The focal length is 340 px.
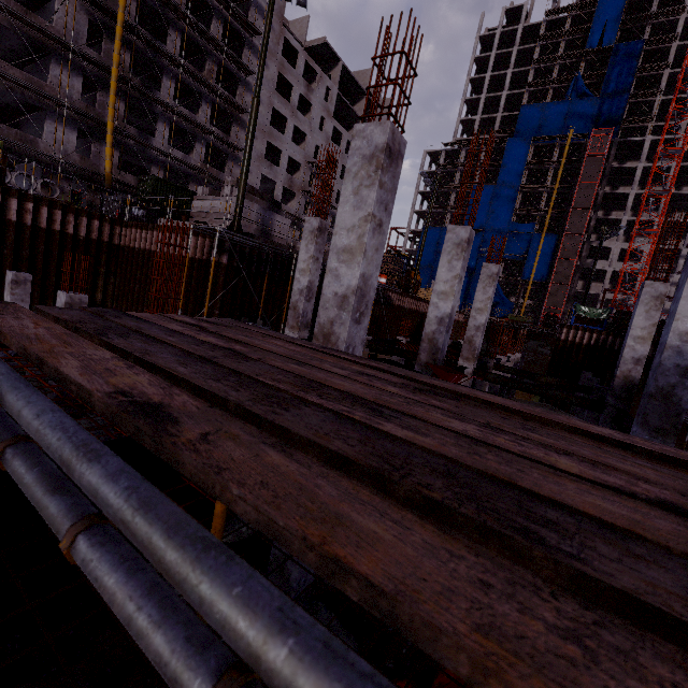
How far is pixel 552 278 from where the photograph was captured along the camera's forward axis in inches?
2224

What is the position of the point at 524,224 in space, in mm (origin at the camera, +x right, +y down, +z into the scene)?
(31210, -20776, 59625)

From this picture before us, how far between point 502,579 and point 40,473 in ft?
2.63

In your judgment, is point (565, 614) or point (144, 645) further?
point (144, 645)

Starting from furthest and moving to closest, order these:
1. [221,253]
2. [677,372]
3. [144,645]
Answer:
1. [221,253]
2. [677,372]
3. [144,645]

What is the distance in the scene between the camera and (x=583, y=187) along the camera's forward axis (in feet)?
178

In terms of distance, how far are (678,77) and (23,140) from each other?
7183 cm

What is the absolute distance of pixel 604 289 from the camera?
171ft

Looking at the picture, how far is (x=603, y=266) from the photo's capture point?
5531 centimetres

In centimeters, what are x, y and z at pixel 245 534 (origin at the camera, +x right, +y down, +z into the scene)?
(-217, 421, 759)

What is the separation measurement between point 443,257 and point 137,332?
29.6 ft

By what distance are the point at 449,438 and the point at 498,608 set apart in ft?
1.58

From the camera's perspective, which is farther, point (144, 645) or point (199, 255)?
point (199, 255)

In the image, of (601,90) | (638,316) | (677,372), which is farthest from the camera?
(601,90)

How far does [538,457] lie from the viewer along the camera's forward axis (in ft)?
2.67

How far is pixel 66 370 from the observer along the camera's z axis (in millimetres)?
801

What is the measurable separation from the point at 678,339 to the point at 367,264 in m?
6.65

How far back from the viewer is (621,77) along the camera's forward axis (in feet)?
183

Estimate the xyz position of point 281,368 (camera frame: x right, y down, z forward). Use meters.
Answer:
(-0.22, 0.09, 1.21)

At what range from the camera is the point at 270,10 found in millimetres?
13969

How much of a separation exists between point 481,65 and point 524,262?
44.3 meters

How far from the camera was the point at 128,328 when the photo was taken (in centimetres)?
142

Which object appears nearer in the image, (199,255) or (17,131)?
(199,255)
